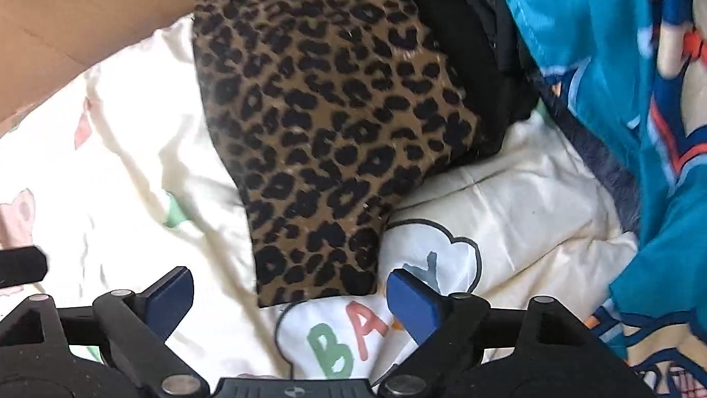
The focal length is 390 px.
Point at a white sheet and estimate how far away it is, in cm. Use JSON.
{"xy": [114, 177], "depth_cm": 40.8}
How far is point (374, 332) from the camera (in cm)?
27.3
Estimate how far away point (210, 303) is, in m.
0.31
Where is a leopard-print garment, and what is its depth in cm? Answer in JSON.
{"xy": [333, 101], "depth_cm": 28.7}
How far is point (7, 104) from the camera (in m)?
0.56
